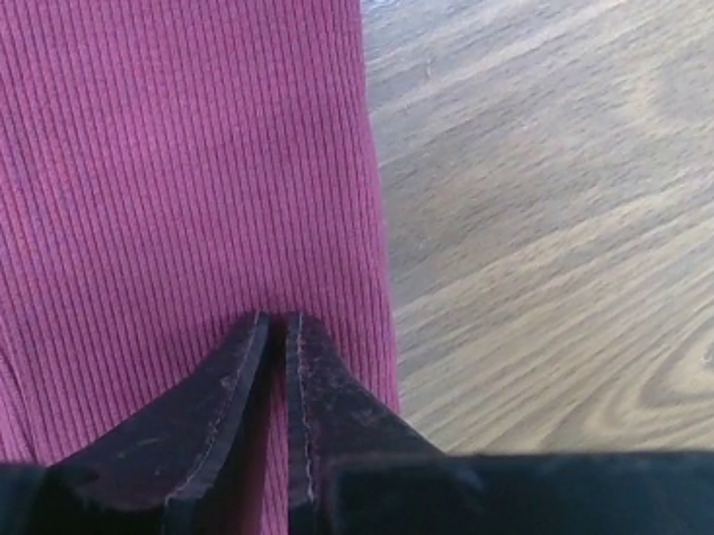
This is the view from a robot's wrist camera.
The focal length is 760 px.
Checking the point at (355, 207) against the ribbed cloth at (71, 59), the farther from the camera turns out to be the point at (355, 207).
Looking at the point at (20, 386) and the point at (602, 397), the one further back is the point at (602, 397).
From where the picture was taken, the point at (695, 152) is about 18 centimetres away.
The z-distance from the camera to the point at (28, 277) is 13 centimetres.
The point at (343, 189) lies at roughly 15 centimetres from the camera.
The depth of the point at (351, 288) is 15 centimetres.
